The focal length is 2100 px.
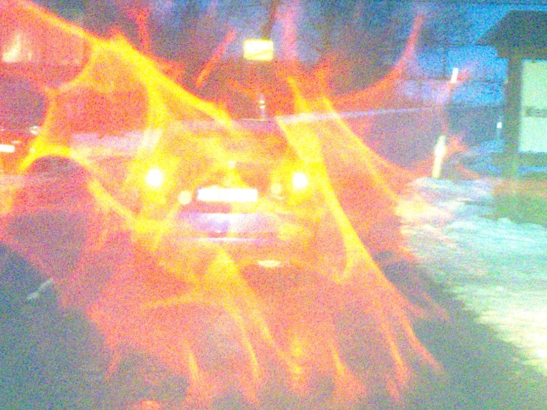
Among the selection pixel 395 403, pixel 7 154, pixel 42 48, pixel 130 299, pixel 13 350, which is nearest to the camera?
pixel 395 403

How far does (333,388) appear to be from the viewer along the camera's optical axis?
1206 cm

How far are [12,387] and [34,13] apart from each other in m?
35.9

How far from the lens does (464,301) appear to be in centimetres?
1798

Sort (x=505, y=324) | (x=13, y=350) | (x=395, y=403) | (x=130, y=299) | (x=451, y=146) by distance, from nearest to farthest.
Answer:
(x=395, y=403), (x=13, y=350), (x=505, y=324), (x=130, y=299), (x=451, y=146)

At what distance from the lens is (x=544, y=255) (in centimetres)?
2383

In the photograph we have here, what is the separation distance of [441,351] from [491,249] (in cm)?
1080

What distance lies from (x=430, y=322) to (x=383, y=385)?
13.3 feet

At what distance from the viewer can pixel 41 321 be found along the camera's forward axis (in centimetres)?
1533

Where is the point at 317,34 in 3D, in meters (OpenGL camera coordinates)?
(1.44, 5.54, -68.31)

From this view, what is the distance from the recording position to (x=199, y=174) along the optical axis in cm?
1808

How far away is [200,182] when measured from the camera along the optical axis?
18.1m

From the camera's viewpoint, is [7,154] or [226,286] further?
[7,154]

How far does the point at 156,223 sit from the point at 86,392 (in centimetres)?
646

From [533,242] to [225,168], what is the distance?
8124 mm

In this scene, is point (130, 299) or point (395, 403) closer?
point (395, 403)

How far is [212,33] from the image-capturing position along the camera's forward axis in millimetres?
68308

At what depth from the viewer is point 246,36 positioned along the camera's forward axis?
6831cm

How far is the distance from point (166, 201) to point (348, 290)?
174cm

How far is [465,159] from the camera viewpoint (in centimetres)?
4332

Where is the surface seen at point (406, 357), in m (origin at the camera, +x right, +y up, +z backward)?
(0.87, -0.99, -13.70)

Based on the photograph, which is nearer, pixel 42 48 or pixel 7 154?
pixel 7 154

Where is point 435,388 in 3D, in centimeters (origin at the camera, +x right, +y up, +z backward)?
(90, -102, -1176)
